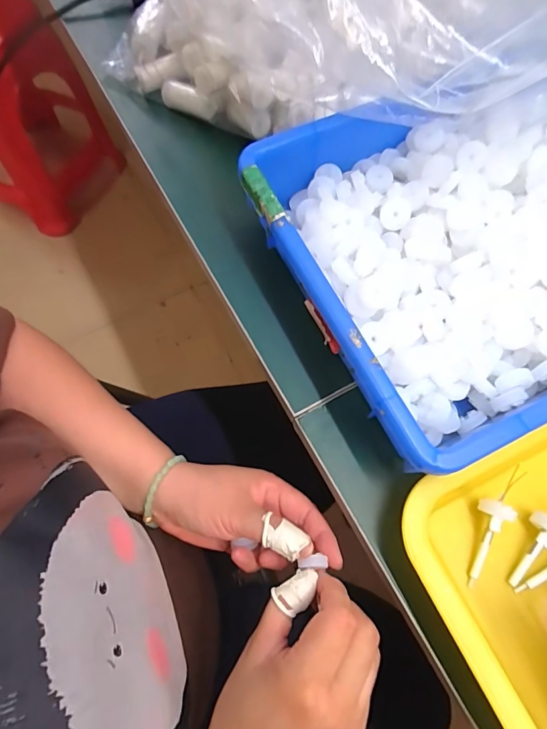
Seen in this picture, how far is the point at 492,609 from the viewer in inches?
10.00

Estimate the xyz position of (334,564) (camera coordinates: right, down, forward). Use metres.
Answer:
(0.042, 0.139, 0.289)

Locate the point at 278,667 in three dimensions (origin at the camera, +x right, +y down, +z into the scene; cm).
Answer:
(0.2, 17.0, 23.0)

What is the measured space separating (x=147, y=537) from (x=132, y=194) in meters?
1.131

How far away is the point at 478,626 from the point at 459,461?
107 millimetres

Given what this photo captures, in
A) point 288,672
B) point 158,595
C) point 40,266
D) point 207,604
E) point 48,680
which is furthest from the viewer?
point 40,266

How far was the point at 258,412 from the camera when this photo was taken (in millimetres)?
528

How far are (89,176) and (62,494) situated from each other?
119.3 centimetres

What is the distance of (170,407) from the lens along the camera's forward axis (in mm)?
530

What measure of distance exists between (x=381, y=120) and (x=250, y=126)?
0.102m

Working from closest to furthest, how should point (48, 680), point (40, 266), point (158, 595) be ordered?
point (48, 680) < point (158, 595) < point (40, 266)

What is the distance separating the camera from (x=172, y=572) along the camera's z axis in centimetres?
33.0

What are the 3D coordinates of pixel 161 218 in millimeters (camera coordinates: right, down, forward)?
(-318, -413, 1196)

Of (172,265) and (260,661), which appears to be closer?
(260,661)

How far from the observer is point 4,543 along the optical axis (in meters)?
0.211

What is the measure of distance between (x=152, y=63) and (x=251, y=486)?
14.69 inches

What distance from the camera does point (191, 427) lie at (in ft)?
1.688

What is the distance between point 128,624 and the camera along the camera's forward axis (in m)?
0.252

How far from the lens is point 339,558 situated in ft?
0.954

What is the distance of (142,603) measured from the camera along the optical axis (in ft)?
0.905

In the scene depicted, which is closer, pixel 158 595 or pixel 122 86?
pixel 158 595

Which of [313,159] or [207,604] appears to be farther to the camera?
[207,604]
